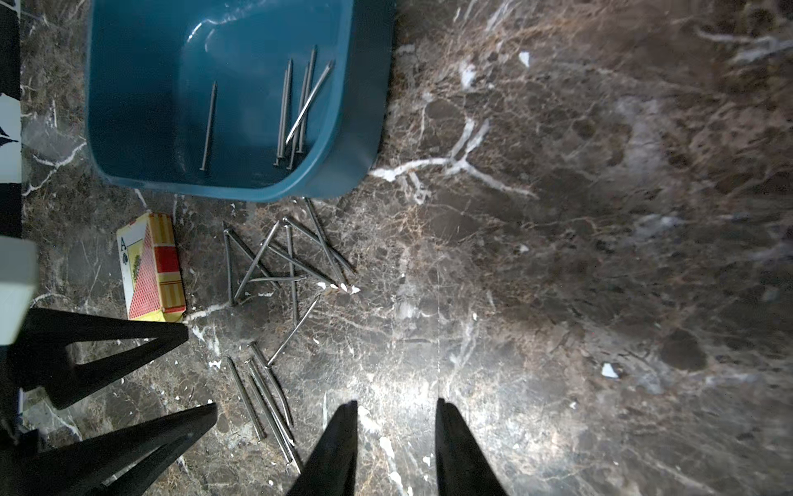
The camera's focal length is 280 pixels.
Centering the tool tip on the box near (147, 245) calls for a sideways translation of 24.2 centimetres to the left.
